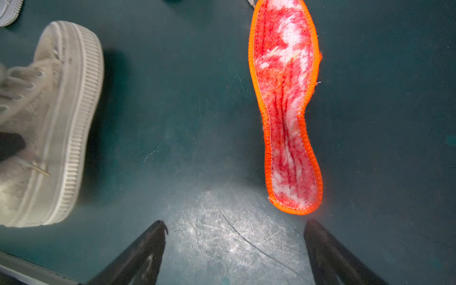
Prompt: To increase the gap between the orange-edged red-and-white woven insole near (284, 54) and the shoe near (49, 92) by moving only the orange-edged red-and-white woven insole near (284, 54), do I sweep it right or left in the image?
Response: Right.

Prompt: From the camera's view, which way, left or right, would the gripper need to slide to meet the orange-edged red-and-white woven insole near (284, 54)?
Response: Right.

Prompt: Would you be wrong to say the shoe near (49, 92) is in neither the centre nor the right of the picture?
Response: No.

